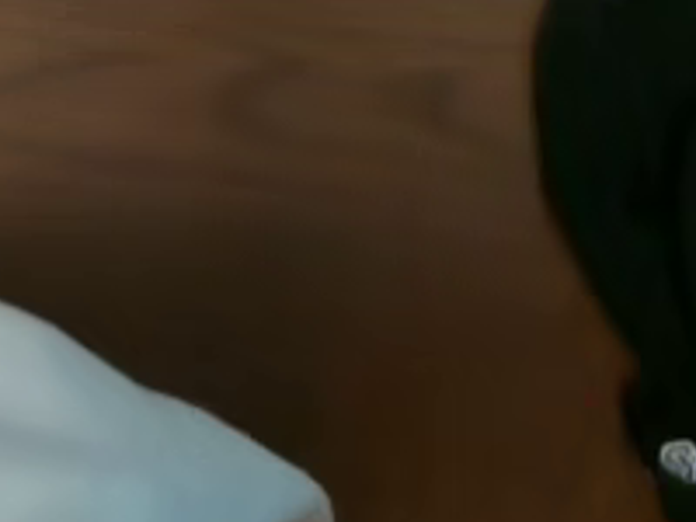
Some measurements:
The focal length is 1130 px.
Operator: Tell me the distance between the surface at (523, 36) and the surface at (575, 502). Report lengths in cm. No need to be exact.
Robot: 23
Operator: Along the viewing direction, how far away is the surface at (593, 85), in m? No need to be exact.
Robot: 0.53
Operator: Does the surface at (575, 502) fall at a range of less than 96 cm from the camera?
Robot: yes
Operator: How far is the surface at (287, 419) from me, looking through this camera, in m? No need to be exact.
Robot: 0.45
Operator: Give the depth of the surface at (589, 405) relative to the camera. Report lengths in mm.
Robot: 477
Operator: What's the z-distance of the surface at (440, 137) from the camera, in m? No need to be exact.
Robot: 0.53
